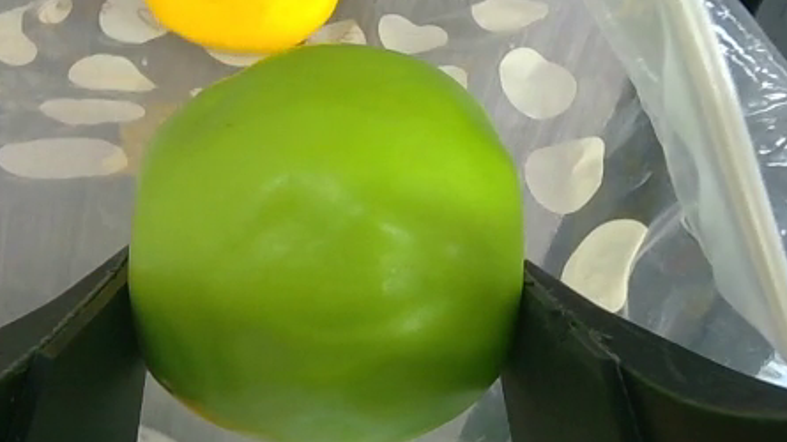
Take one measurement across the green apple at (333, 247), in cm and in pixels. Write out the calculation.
Real span ~ 6.7 cm
Edges: (131, 247), (520, 247)
Apparent span = 520 - 131 = 389 px
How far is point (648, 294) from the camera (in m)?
0.36
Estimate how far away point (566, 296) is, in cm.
11.3
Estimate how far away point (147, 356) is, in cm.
12.5
